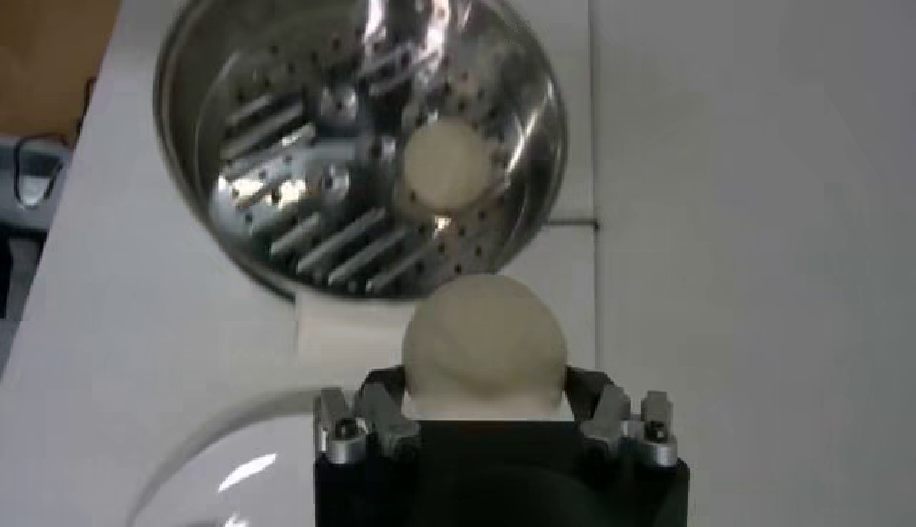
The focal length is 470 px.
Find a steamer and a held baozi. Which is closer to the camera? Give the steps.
Steamer: pixel (359, 145), depth ≈ 41.2 cm
Held baozi: pixel (484, 337), depth ≈ 21.7 cm
Comparison: 21.7 < 41.2
Answer: held baozi
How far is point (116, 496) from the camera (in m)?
0.424
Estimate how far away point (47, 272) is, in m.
0.458
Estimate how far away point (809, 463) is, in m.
0.615
